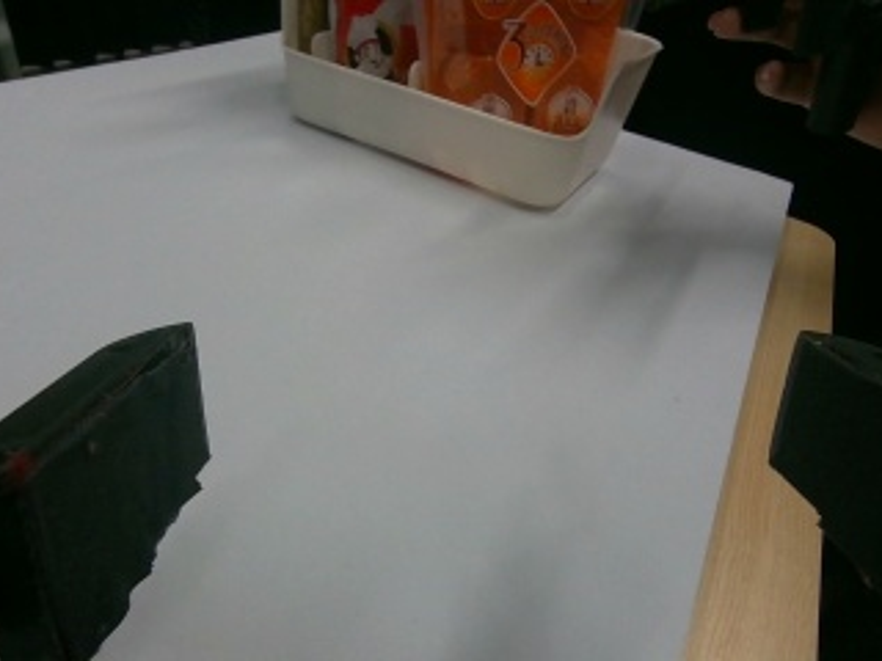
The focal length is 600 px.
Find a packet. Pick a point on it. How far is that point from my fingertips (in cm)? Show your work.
Where the fingertips would meet: pixel (483, 370), depth ≈ 11.4 cm
Packet: pixel (516, 53), depth ≈ 35.2 cm
Ahead = object depth - fingertip depth = 35.2 - 11.4 = 23.8 cm
Right of the fingertips ≈ 4.0 cm
Down from the fingertips ≈ -17.1 cm
Distance = sqrt(ahead^2 + right^2 + down^2) = sqrt(23.8^2 + 4.0^2 + (-17.1)^2) = 29.6 cm
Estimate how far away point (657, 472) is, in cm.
22.6
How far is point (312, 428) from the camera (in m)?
0.216
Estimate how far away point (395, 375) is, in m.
0.244
